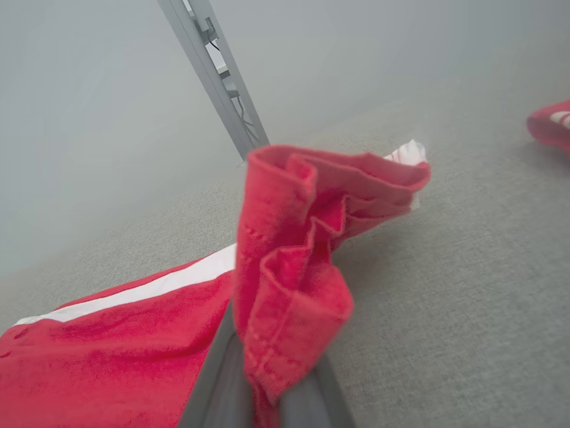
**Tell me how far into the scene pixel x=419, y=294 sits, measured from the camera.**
160 millimeters.

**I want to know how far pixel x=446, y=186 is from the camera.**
209 millimeters.

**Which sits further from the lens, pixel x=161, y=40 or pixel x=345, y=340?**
Pixel x=161, y=40.

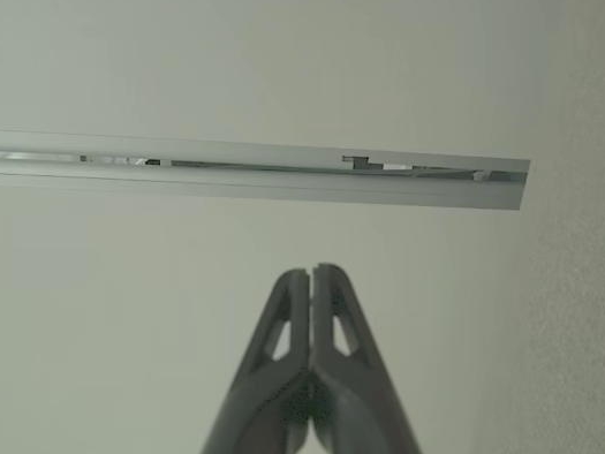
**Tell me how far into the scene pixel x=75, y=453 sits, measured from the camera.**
900 millimeters.

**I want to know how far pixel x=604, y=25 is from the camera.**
304 millimeters.

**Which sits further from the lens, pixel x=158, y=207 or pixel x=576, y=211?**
Pixel x=158, y=207.

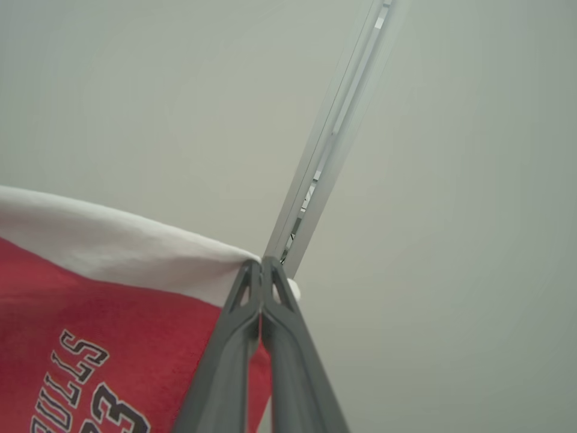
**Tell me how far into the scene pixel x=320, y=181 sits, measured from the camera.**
534 millimeters.

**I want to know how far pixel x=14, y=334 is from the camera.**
125 millimeters.

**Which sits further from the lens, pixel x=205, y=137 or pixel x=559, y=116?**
Pixel x=205, y=137.

